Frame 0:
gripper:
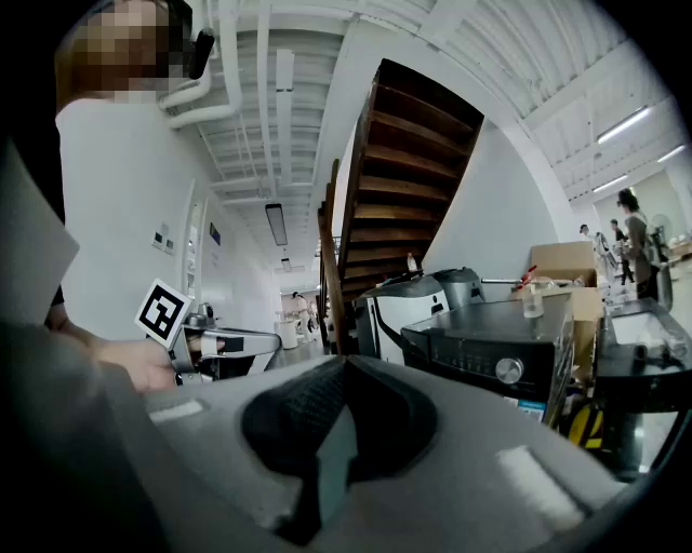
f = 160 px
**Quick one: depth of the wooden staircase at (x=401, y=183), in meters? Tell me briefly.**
1.49 metres.

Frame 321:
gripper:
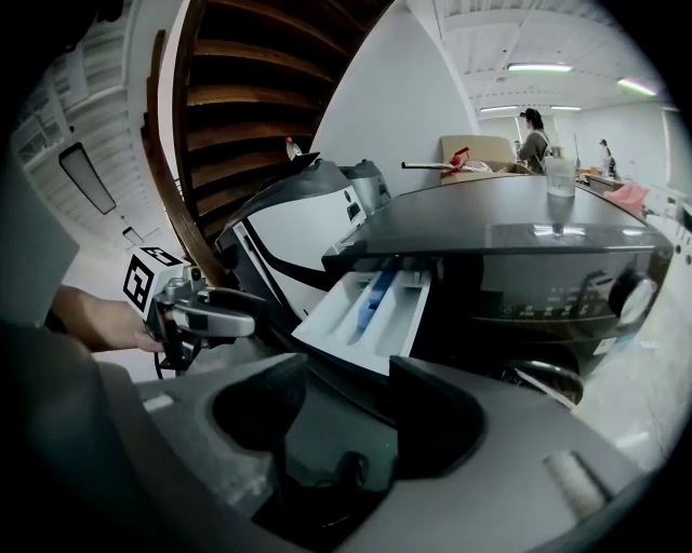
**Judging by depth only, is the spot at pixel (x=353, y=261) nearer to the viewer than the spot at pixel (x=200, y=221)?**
yes

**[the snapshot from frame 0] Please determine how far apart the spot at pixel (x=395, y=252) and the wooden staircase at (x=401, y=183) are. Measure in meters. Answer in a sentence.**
It's about 0.90 metres.

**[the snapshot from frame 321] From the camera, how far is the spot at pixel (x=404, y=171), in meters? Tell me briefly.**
Around 1.31 metres.

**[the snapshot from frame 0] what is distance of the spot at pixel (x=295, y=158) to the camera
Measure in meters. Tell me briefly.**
1.57 metres, roughly.

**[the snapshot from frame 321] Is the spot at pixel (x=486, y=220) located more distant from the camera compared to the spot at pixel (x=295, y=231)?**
no

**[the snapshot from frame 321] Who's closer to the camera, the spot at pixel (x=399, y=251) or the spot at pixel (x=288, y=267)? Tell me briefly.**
The spot at pixel (x=399, y=251), by the look of it.

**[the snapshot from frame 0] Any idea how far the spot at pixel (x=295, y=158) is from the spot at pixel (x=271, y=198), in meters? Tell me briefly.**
approx 0.54 metres

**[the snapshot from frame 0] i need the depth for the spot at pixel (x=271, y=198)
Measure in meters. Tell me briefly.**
About 1.74 metres.

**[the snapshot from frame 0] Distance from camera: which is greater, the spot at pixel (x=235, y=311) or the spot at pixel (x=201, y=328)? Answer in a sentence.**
The spot at pixel (x=235, y=311), it's more distant.

